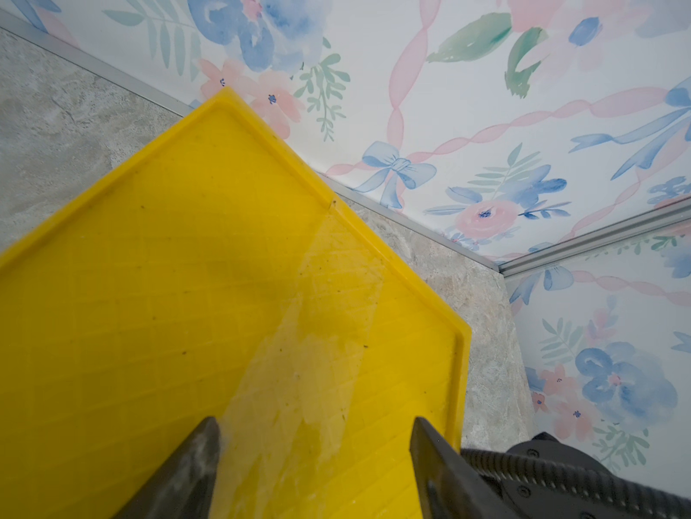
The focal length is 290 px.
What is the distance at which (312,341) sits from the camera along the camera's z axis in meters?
0.128

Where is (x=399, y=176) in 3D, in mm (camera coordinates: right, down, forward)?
(97, -143, 553)

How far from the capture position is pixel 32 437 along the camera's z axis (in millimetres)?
67

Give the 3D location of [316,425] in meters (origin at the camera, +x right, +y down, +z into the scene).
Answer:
(-0.012, 0.064, 0.118)

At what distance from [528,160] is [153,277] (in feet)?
1.984

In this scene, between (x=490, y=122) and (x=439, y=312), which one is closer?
(x=439, y=312)

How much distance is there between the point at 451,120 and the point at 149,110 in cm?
41.9

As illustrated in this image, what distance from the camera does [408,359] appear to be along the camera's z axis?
0.163m

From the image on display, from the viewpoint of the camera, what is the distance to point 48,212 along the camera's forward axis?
24.4 centimetres

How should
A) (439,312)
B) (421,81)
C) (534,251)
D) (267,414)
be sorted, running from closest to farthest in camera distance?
(267,414)
(439,312)
(421,81)
(534,251)

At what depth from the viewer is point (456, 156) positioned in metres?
0.519

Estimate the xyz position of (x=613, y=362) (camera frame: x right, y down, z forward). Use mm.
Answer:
(556, 202, 664)

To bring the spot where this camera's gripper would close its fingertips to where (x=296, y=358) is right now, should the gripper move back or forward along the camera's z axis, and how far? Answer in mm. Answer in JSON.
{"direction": "forward", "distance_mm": 27}

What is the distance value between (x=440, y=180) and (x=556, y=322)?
1.562 feet

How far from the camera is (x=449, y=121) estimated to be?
46.1cm

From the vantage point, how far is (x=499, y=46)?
0.375 m

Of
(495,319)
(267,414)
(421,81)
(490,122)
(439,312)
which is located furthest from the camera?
(495,319)

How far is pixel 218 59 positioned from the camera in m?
0.353

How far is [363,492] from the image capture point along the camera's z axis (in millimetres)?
124

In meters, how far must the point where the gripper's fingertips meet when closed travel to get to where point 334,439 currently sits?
0.034

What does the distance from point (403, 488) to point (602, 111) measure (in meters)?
0.561

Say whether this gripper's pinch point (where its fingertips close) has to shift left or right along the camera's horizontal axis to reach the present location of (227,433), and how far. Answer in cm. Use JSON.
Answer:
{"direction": "left", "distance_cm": 3.1}

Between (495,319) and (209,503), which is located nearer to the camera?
(209,503)

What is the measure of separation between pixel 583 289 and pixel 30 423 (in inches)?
36.31

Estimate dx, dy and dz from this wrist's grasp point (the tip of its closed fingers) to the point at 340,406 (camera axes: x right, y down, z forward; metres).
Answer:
(0.007, 0.009, 0.034)

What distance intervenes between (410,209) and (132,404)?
1.986ft

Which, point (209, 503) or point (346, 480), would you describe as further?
point (346, 480)
